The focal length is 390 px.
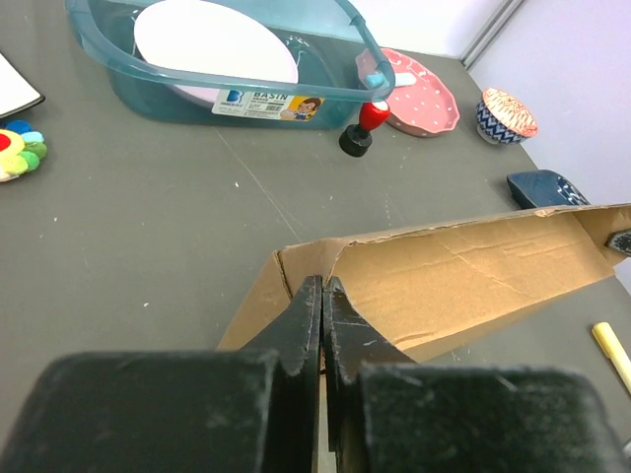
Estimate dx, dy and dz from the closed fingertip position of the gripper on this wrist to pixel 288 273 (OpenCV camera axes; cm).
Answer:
(-1.5, -0.3, 2.1)

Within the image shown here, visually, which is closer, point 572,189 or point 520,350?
point 520,350

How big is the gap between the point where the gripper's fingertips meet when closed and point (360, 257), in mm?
53

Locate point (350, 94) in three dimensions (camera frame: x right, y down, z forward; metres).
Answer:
(0.035, -0.165, 0.442)

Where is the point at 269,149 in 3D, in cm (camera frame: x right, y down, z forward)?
(-6.1, -10.6, 46.3)

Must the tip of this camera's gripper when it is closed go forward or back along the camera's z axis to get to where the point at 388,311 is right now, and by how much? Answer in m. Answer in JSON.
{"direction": "forward", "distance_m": 0.040}

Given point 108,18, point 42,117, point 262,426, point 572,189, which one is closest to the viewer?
point 262,426

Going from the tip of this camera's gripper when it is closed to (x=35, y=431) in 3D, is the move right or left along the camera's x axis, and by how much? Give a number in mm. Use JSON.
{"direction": "left", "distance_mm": 24}

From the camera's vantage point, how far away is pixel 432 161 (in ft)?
1.92

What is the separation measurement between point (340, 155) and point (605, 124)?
50.1cm

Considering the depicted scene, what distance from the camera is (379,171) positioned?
1.712 ft

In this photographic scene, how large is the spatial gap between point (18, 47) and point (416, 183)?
48.7 centimetres

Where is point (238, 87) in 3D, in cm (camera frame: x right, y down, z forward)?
(-8.0, -14.7, 37.5)

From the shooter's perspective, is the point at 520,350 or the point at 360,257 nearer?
the point at 360,257

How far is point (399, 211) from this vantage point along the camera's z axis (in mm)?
498

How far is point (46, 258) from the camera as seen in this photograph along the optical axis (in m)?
0.30

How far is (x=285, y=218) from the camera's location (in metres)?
0.42

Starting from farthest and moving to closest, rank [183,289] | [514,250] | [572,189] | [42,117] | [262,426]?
[572,189] → [42,117] → [183,289] → [514,250] → [262,426]

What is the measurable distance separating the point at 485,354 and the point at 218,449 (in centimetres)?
45.9

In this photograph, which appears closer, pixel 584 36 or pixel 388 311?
pixel 388 311

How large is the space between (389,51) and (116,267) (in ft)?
1.91

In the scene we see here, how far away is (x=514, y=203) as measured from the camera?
61.6cm

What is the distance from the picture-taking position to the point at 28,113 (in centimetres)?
36.1

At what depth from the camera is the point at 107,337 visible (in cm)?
29.2

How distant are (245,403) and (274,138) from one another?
0.47m

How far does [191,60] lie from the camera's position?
448 millimetres

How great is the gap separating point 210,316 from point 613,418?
488 millimetres
